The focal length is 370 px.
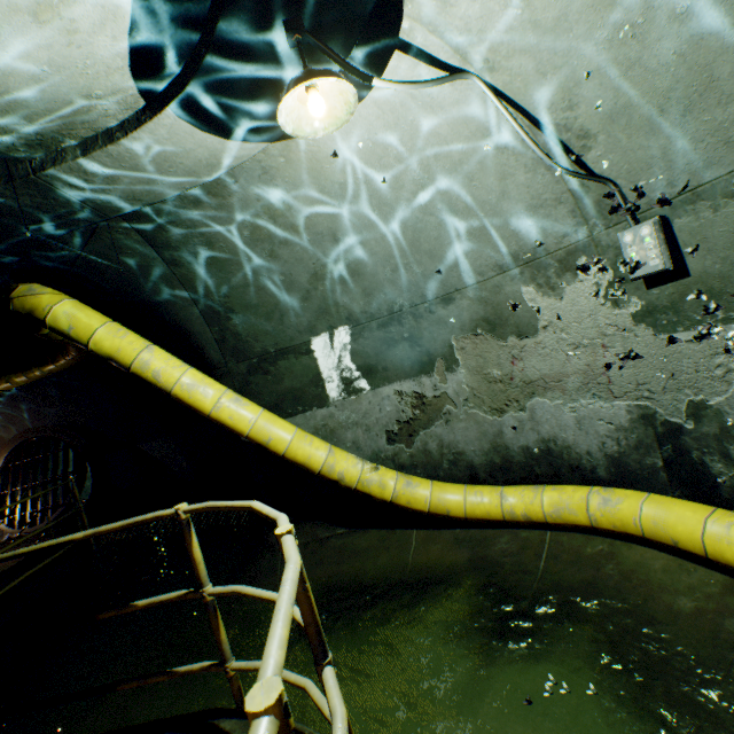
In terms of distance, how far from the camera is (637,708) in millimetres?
2396

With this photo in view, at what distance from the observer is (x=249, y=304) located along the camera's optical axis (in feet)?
16.2

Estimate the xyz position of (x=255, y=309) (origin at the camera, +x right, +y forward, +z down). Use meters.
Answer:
(-1.52, 4.98, -0.79)

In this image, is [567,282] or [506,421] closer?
[567,282]

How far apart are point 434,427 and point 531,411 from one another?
1259 millimetres

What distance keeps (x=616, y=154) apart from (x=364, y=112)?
1974 millimetres

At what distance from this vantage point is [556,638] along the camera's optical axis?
3.00 metres

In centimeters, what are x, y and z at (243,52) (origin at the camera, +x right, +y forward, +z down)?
(-74, 221, -190)

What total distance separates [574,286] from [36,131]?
433cm

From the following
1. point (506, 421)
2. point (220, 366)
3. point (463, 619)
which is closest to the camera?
point (463, 619)

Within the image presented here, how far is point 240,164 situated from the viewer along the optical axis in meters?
3.27

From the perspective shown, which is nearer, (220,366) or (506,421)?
(506,421)

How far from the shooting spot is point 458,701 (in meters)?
2.86

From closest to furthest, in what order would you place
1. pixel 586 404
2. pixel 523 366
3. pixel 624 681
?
pixel 624 681, pixel 586 404, pixel 523 366

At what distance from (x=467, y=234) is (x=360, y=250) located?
126 cm

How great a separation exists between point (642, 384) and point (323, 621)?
4017 millimetres

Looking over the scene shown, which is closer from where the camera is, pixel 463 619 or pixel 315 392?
pixel 463 619

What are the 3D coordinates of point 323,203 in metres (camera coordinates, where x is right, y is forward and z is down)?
(-0.47, 3.98, -1.77)

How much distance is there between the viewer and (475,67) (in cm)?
262

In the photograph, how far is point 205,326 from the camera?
504 centimetres

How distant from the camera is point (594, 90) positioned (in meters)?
2.48

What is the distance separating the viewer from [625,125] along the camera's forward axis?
254 cm

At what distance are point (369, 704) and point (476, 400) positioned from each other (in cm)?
314
